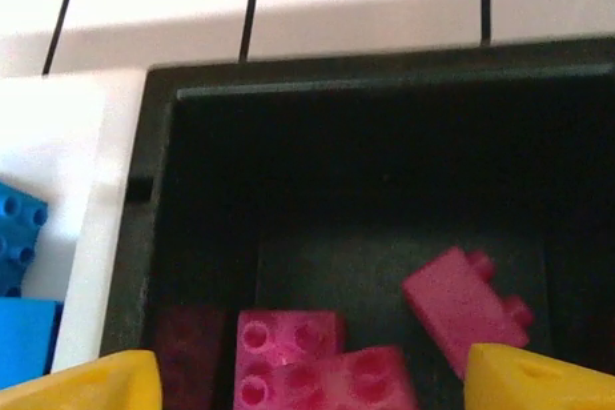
hmm, the black tray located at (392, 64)... left of my hand or right? Tell me briefly.

It's right for the black tray.

How far must the jaws travel forward to reach the level of the black tray (metres)? Tell me briefly.

Approximately 0.054 meters.

